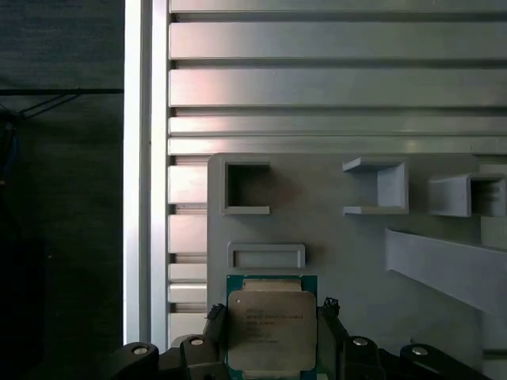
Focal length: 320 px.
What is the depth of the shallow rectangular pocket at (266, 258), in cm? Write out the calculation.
Real size: about 1.8 cm
Opposite edges: (266, 243), (266, 267)
Size in pixels = 267 - 243 = 24 px
Depth = focal length * real size / size in pixels = 320 * 1.8 / 24 = 24.0 cm
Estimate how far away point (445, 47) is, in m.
0.256
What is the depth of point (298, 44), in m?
0.257
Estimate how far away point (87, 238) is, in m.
1.094
